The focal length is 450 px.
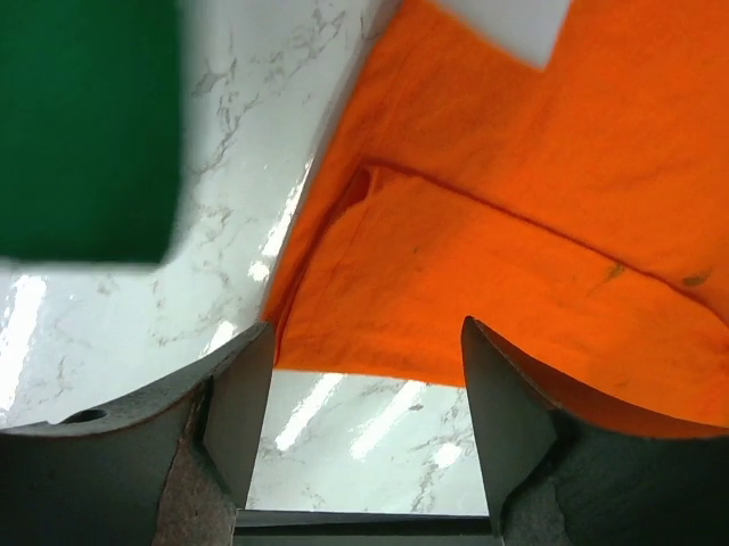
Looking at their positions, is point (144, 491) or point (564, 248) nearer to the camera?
point (144, 491)

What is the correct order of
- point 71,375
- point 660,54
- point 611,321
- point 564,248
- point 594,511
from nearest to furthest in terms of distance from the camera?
point 594,511 < point 660,54 < point 71,375 < point 564,248 < point 611,321

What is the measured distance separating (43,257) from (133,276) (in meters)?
0.03

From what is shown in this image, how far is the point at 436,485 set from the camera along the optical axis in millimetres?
397

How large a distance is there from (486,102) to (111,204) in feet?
0.51

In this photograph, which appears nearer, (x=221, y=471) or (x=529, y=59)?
(x=221, y=471)

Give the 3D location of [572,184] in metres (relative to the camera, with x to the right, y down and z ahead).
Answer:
(0.102, -0.046, 0.226)

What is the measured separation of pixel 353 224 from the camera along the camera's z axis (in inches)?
7.99

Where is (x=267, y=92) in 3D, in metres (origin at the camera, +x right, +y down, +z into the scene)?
(-0.038, -0.067, 0.164)

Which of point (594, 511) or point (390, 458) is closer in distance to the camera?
point (594, 511)

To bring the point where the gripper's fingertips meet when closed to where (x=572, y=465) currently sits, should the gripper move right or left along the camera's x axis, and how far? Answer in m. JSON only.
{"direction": "right", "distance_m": 0.032}

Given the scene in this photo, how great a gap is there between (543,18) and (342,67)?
0.266ft

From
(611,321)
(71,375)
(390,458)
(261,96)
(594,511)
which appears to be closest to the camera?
(594,511)

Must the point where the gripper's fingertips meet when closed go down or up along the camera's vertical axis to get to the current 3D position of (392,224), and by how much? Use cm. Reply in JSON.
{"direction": "up", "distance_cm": 4.2}

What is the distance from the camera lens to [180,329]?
21.8cm

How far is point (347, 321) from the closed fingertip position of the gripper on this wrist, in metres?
0.09

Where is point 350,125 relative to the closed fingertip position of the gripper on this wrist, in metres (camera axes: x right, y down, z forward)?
(-0.007, -0.078, 0.029)

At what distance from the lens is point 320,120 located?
175mm

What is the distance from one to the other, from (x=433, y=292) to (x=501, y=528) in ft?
0.50

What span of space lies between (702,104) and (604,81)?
0.06 meters

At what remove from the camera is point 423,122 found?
0.18 meters

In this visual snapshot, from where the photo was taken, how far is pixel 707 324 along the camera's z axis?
346 mm

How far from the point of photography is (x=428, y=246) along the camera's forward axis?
0.737 ft

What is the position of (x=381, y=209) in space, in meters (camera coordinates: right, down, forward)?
(0.005, -0.030, 0.203)

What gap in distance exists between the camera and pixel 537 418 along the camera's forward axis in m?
0.08

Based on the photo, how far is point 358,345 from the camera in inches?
9.98

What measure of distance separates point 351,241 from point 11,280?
0.465 ft
